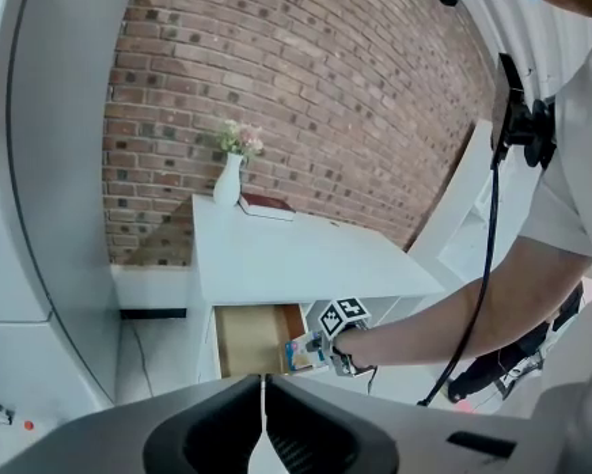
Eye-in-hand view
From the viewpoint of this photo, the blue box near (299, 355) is 55 cm away.
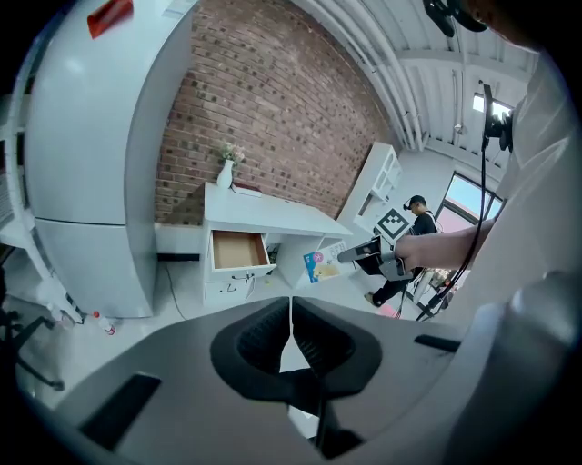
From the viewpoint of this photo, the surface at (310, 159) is 148 cm away.
